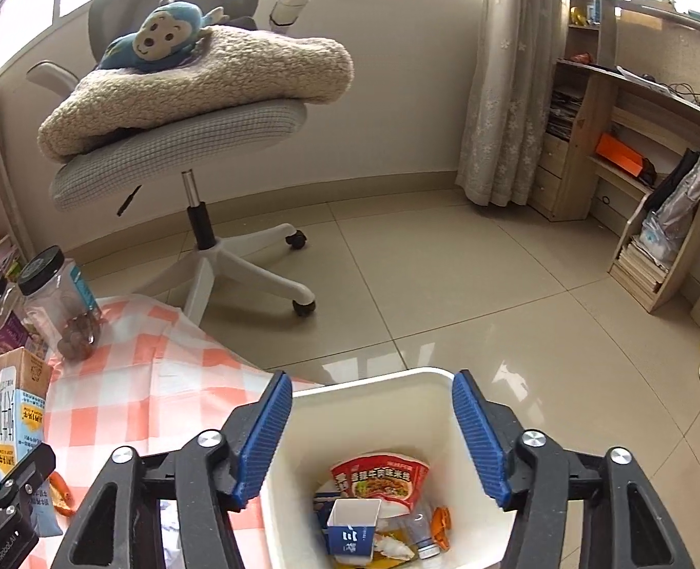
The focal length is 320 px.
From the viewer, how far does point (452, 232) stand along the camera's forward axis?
1.072 metres

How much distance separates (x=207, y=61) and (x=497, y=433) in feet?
1.789

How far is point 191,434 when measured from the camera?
27.9 cm

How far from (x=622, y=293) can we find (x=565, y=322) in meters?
0.364

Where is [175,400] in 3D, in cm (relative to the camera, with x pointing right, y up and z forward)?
(-20.5, -13.1, 31.0)

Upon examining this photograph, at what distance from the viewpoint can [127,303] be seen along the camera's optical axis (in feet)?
1.495

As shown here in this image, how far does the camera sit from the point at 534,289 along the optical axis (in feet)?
2.723

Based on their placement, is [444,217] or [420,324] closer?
[420,324]

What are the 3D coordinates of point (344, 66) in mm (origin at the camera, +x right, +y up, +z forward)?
(-16, 357, 430)

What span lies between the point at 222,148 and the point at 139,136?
14.1 cm

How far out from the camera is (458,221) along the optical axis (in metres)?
1.133

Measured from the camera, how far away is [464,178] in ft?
3.909

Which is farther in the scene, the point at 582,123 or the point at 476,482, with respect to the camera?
the point at 582,123

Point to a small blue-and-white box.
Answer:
(351, 528)

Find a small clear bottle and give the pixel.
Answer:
(423, 533)

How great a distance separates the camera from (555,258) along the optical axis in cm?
95.4

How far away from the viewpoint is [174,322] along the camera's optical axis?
467mm

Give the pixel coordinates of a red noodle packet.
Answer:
[382,479]

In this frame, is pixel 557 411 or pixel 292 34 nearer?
pixel 557 411

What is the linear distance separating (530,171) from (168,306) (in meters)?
1.299
